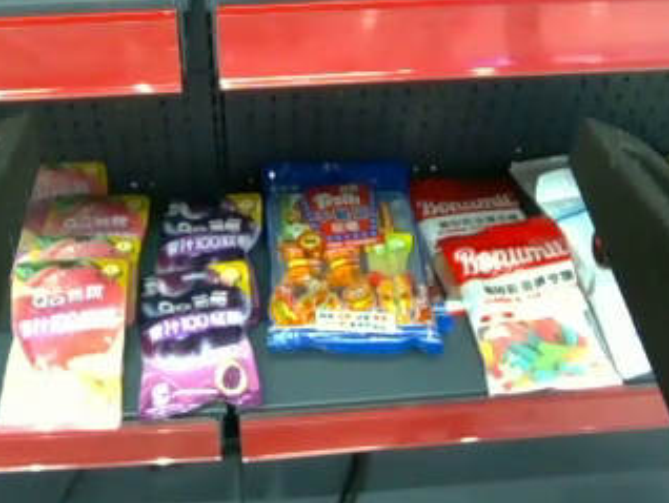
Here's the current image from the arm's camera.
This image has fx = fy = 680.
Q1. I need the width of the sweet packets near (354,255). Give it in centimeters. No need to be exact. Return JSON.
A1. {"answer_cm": 15}

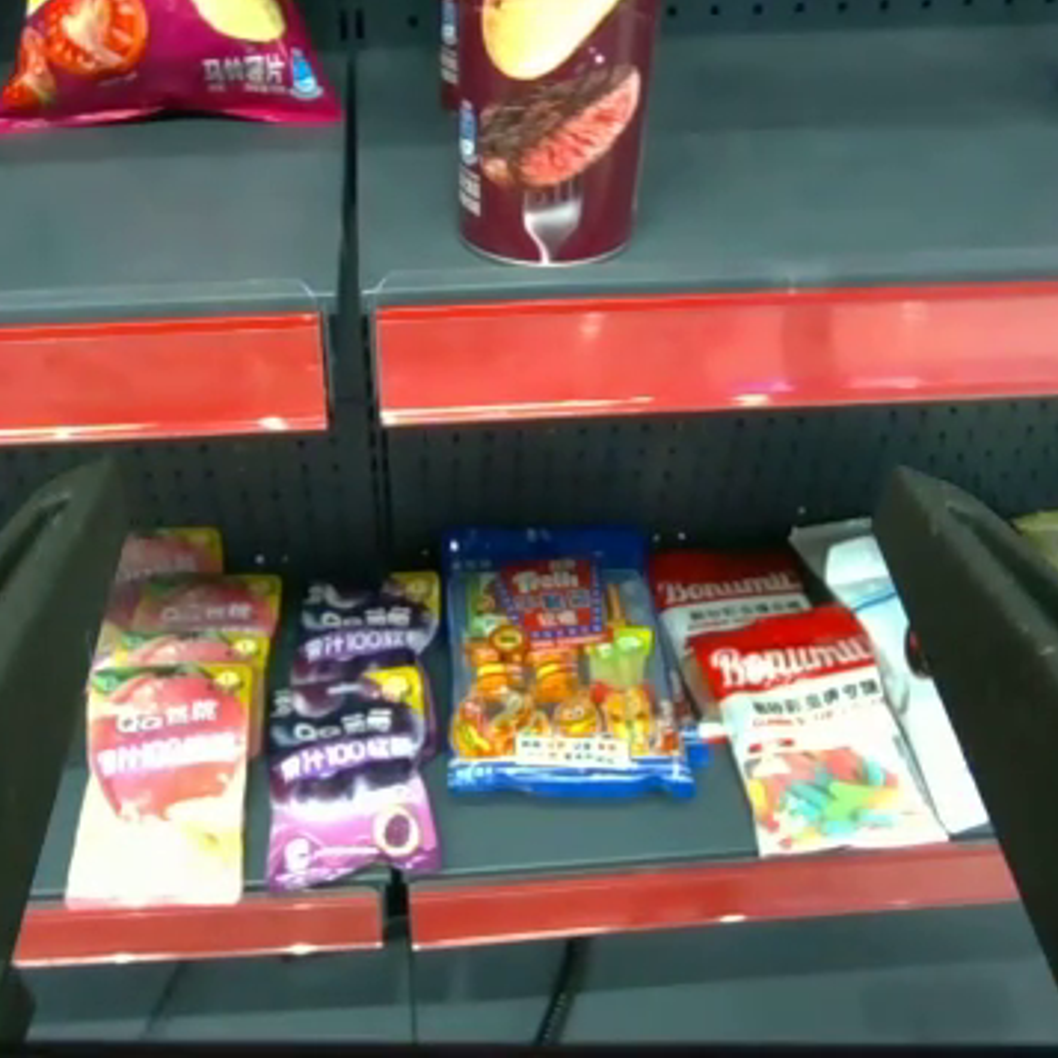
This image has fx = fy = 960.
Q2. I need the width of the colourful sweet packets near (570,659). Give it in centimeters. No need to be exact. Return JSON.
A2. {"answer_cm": 15}

